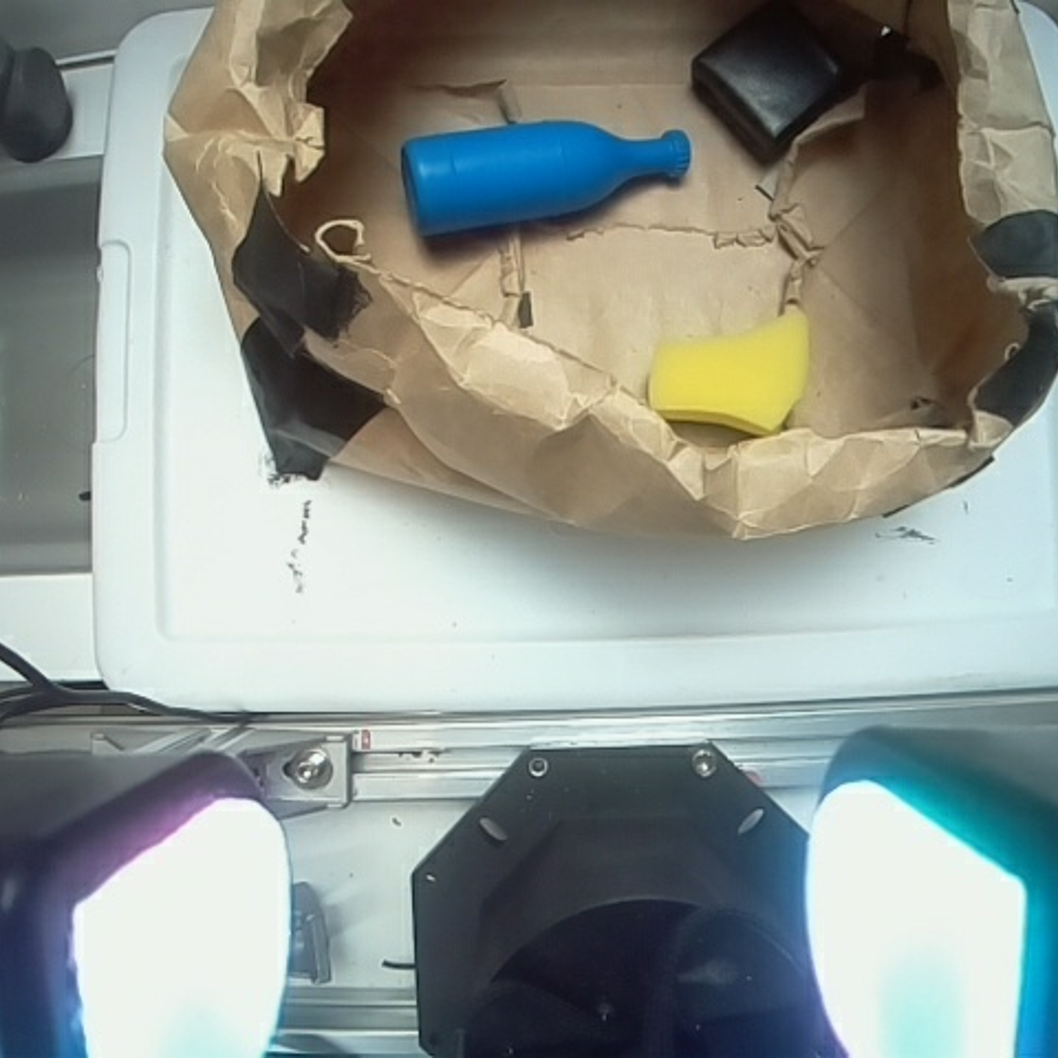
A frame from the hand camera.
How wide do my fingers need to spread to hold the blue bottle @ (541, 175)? 3.5 cm or so.
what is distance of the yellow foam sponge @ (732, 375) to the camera Looks like 25.5 cm.
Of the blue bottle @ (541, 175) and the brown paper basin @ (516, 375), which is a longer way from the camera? The blue bottle.
